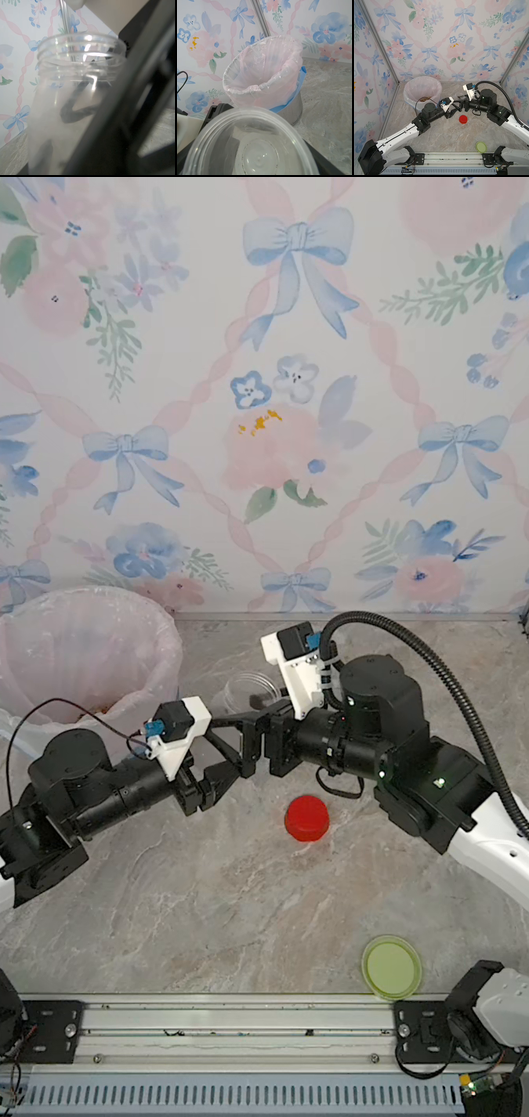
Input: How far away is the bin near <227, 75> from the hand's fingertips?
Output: 302 mm
